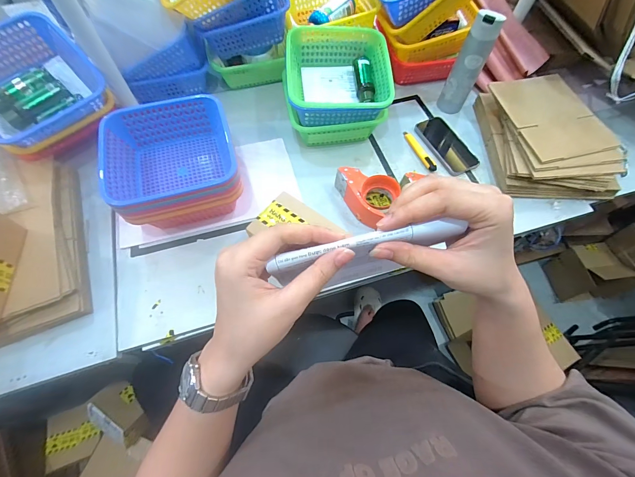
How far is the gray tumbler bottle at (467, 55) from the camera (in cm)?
70.9
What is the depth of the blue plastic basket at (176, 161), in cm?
57.6
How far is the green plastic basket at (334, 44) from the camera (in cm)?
68.1
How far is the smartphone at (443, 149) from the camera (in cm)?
73.9
